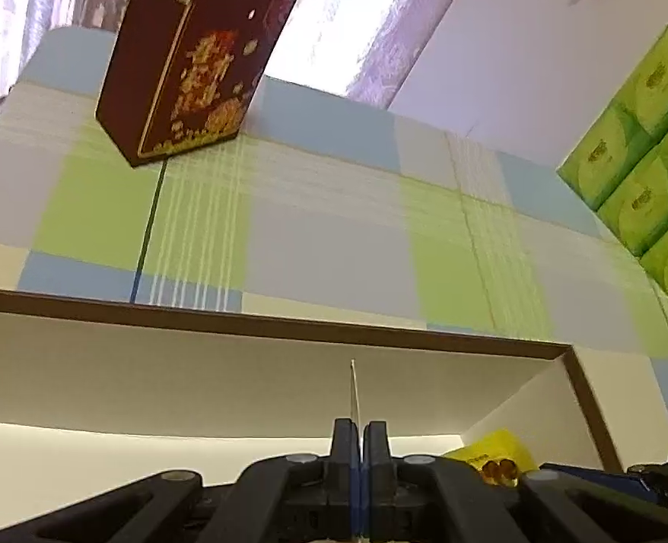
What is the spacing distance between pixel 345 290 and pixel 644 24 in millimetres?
705

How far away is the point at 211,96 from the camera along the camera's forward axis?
1.308 feet

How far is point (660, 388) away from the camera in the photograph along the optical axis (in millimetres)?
524

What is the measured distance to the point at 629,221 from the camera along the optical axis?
0.665 metres

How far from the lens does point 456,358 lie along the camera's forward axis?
28.1 cm

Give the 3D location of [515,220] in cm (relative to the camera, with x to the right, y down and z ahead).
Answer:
(19.6, -5.6, 59.3)

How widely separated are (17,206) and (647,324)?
2.101 feet

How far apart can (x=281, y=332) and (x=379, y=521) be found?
142mm

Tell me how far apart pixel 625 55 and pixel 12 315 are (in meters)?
0.904

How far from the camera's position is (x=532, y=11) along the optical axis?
1.011m

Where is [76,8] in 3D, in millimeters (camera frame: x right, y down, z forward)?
(-647, -657, 1202)

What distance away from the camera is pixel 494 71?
111.9 cm

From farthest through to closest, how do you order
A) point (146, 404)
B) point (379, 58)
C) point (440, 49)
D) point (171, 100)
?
1. point (379, 58)
2. point (440, 49)
3. point (171, 100)
4. point (146, 404)

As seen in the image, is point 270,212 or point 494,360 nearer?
point 494,360

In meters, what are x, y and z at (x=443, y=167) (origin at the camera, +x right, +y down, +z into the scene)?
(0.118, -0.113, 0.598)

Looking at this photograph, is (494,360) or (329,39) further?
(329,39)

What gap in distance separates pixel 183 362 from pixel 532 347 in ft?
0.599

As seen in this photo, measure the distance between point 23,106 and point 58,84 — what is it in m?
0.043

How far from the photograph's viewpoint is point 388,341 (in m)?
0.257

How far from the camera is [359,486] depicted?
4.13 inches

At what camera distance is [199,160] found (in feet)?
1.465

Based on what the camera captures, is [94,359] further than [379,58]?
No

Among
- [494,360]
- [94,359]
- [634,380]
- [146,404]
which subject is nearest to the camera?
[94,359]
